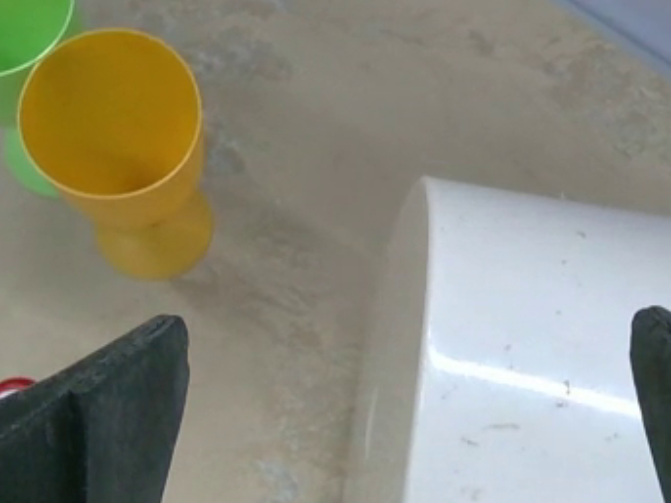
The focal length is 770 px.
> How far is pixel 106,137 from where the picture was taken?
Roughly 0.429 m from the viewpoint.
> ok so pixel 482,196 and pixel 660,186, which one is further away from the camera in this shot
Pixel 660,186.
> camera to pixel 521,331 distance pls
It's roughly 0.264 m from the lens.
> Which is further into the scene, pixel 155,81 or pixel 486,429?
That would be pixel 155,81.
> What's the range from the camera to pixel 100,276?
I'd estimate 0.506 m.
